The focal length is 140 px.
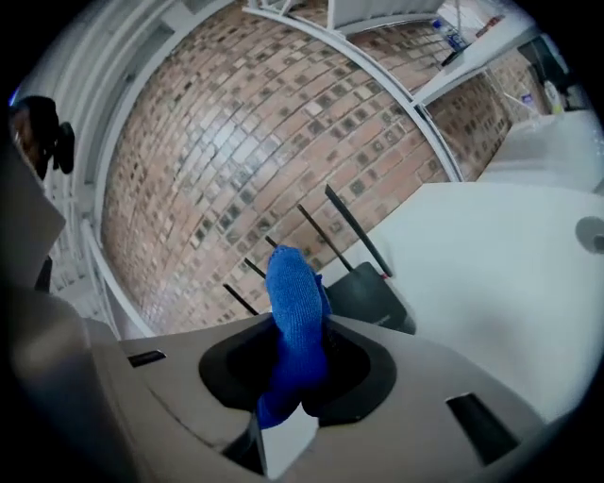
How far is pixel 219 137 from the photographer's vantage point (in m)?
0.451

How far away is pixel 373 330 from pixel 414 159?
62.3 centimetres

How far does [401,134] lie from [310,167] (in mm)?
373

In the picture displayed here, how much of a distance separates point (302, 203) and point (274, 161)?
18.2cm

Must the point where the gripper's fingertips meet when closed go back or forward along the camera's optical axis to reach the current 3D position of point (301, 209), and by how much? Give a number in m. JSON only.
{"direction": "forward", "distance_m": 0.199}

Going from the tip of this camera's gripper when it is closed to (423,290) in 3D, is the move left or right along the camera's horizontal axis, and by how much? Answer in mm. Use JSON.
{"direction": "right", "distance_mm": 211}

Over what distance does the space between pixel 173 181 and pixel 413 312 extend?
3.142 feet

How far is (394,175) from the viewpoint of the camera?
1.431 ft

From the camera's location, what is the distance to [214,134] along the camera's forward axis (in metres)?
0.448

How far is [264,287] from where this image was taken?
0.616 m

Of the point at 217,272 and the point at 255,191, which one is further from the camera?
the point at 217,272

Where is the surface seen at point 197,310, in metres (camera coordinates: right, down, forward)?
(-0.661, 0.442, 0.742)

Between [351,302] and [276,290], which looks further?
[351,302]

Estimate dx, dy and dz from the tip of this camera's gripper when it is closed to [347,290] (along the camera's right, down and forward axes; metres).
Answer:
(0.101, 0.045, 0.166)

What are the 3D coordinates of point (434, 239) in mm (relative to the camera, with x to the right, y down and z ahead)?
(286, -5, 241)

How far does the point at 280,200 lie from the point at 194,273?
0.606m

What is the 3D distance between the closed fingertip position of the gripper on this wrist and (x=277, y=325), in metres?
0.022

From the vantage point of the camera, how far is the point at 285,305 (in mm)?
88

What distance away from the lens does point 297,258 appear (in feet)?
0.348

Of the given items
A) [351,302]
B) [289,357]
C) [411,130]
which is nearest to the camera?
[289,357]

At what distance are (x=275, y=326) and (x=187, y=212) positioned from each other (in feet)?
2.378

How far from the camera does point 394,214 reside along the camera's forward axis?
0.447 metres

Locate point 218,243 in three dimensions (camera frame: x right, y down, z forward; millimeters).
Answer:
(-367, 10, 583)

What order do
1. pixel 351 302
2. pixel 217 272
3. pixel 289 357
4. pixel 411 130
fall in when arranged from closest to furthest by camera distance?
pixel 289 357 → pixel 351 302 → pixel 411 130 → pixel 217 272

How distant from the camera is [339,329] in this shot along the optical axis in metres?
0.077

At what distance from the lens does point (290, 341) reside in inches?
3.09

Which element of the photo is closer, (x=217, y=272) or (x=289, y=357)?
(x=289, y=357)
